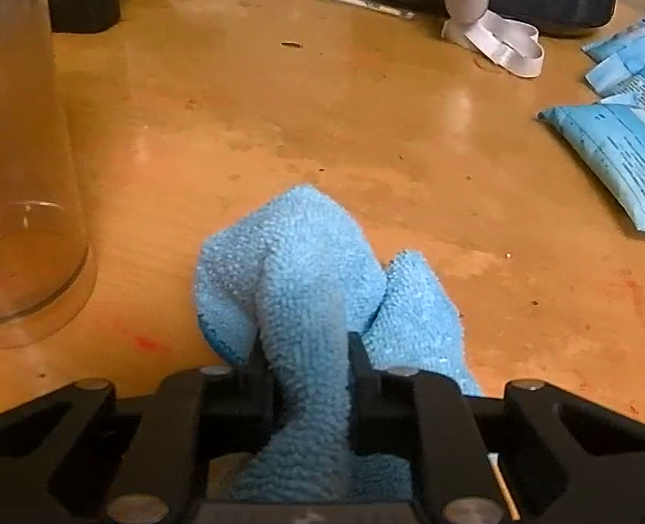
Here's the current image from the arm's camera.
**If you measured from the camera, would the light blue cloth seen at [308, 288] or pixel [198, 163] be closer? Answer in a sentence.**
The light blue cloth seen at [308, 288] and pixel [198, 163] differ in depth, and the closer of them is the light blue cloth seen at [308, 288].

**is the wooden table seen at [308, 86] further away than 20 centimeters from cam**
Yes

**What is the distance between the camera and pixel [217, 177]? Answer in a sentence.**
The range from the camera to pixel [217, 177] is 28.8 centimeters.

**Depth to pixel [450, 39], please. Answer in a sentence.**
The camera is separated from pixel [450, 39] by 43.4 centimeters.

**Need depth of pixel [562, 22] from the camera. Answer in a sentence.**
From the lens, pixel [562, 22] is about 44.5 centimeters away.

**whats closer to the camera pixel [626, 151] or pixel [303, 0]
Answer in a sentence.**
Checking pixel [626, 151] against pixel [303, 0], the one with less depth is pixel [626, 151].

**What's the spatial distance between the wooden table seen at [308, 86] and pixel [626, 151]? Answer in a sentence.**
Going straight from the wooden table seen at [308, 86] to pixel [626, 151] covers 20.5 centimeters.

